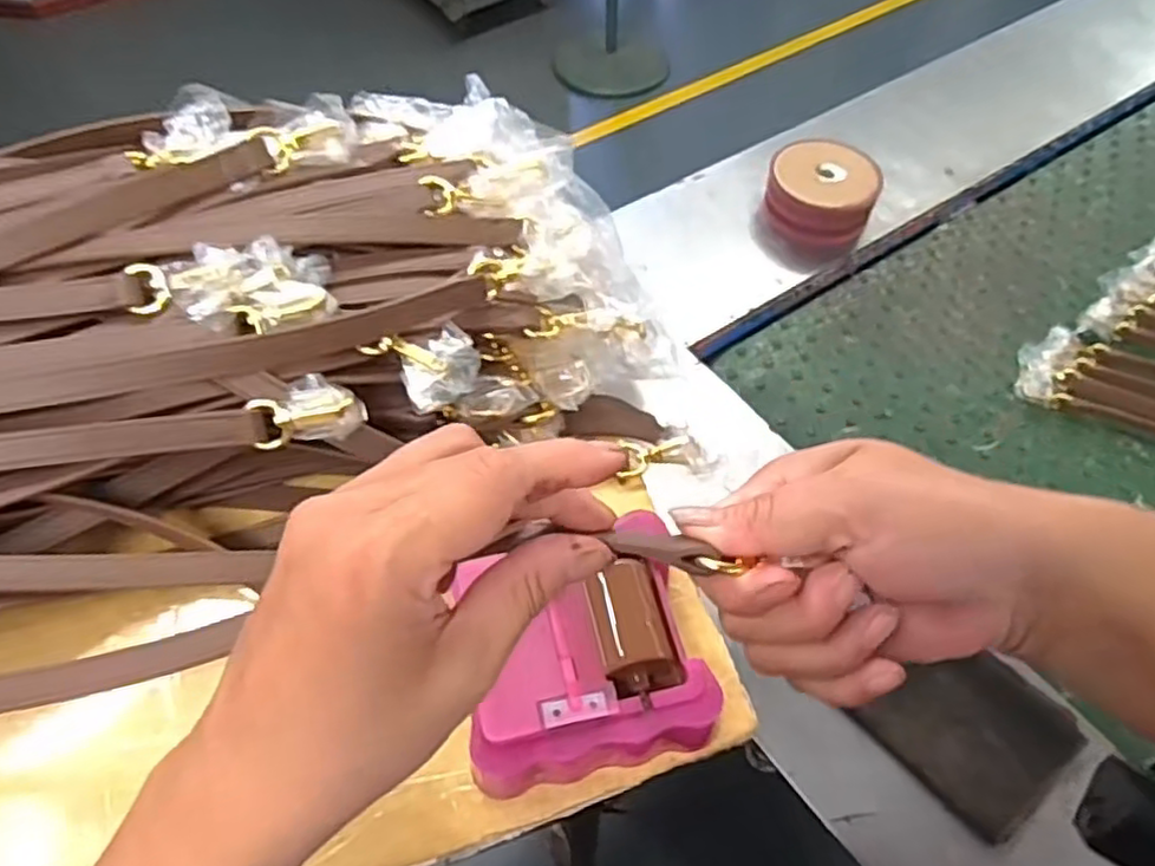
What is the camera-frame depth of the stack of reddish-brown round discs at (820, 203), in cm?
86.5
